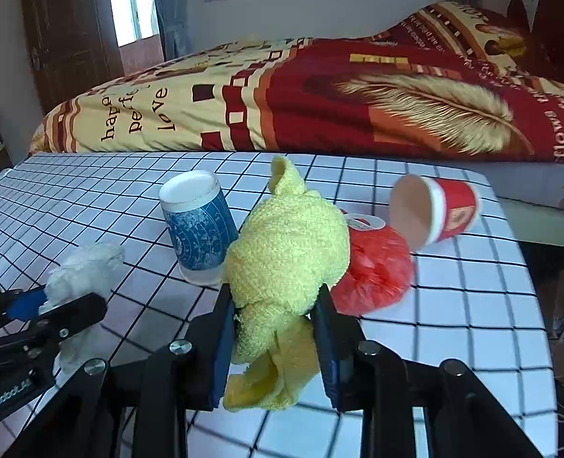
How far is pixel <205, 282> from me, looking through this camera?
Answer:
25.2 centimeters
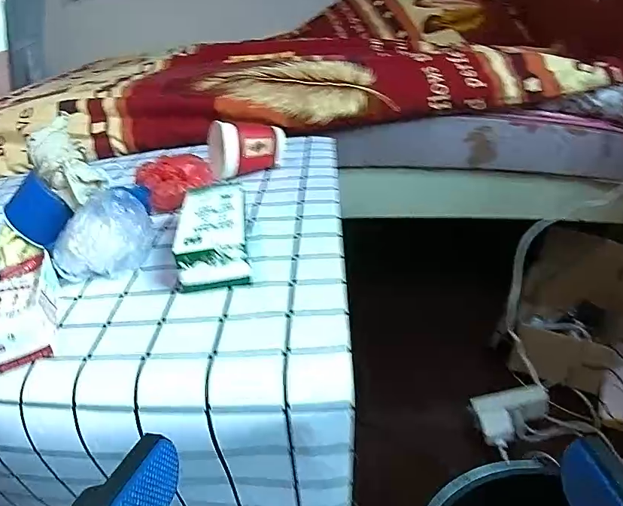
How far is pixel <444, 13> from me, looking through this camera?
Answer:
132.8 centimeters
